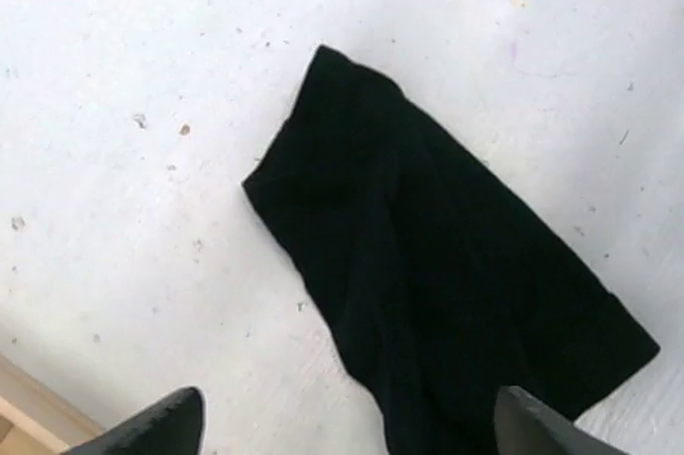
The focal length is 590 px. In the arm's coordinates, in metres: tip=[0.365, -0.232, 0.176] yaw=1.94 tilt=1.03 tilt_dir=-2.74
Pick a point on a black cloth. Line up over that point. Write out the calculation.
Black cloth: pixel (449, 296)
Where the gripper would land: (375, 405)
Error right in the image ~ 0.037 m
Error up in the image ~ 0.054 m
Image right, in the arm's axes = (cos(yaw), sin(yaw)) = (cos(1.94), sin(1.94)) = (-0.361, 0.933)
Image up, in the arm's axes = (-sin(yaw), cos(yaw)) = (-0.933, -0.361)
Move = error right * image right + error up * image up = 0.037 * (-0.361, 0.933) + 0.054 * (-0.933, -0.361) = (-0.064, 0.015) m
New position = tip + move = (0.365, -0.232) + (-0.064, 0.015) = (0.301, -0.217) m
Distance to move = sqrt((-0.064)**2 + 0.015**2) = 0.066 m
Already lined up (within 0.02 m)? 0.066 >= 0.02, so no
